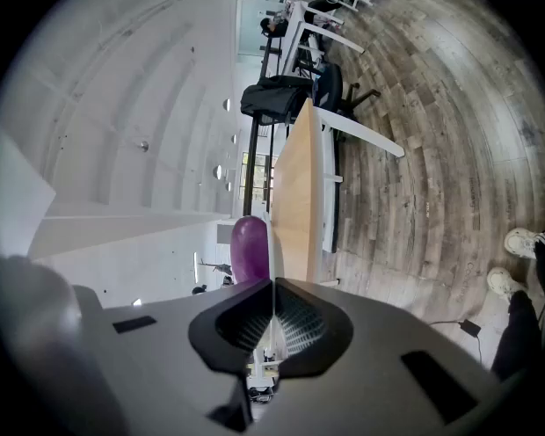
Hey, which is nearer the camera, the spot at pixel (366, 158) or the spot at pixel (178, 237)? The spot at pixel (366, 158)
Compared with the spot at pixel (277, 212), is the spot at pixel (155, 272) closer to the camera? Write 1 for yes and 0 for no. 0
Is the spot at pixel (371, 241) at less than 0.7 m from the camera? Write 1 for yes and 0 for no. 0
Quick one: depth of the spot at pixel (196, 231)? 5.22 m
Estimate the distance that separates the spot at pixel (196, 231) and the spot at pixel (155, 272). 2.56 m
